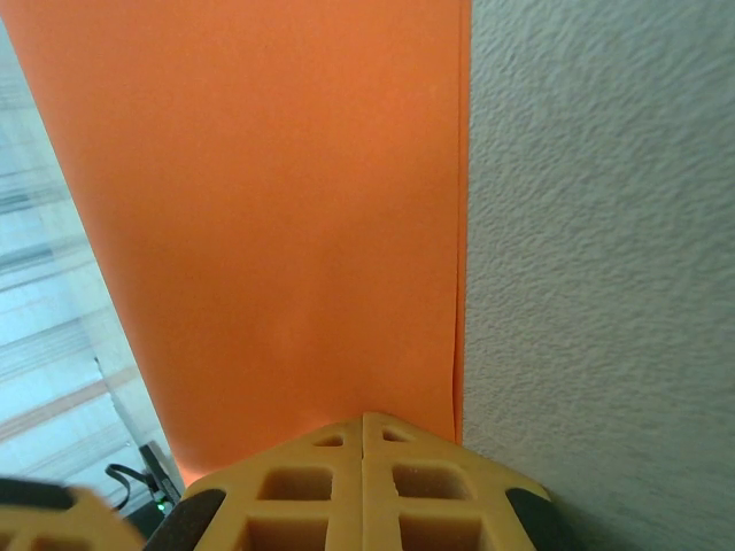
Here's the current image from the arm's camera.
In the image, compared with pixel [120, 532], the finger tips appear higher.
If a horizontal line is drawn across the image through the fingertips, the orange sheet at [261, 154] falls above it.
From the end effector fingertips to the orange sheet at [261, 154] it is 0.060 meters.
